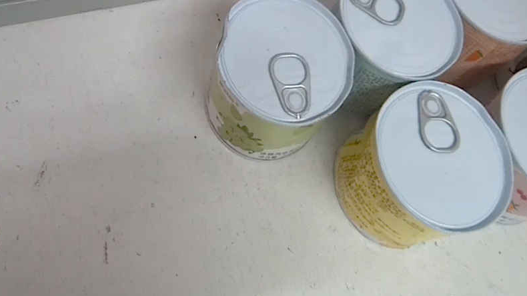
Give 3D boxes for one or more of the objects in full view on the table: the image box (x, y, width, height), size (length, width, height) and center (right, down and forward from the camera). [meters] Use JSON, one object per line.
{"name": "tin can", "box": [334, 81, 178, 168], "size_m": [0.080, 0.071, 0.062], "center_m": [0.081, 0.009, 0.262]}

